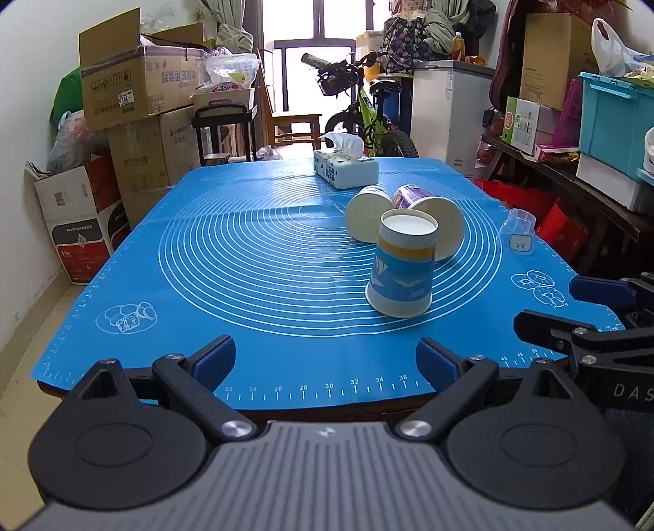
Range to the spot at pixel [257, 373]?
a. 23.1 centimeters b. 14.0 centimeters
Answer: a. 23.1 centimeters
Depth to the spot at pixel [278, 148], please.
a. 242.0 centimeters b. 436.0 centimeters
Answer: a. 242.0 centimeters
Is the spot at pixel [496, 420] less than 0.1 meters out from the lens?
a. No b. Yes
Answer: b. Yes
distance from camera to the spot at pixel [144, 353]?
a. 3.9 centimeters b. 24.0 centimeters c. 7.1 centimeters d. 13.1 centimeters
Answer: b. 24.0 centimeters
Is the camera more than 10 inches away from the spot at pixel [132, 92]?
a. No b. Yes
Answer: b. Yes
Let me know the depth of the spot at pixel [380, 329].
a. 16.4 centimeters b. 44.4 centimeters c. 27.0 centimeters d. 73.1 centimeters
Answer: c. 27.0 centimeters
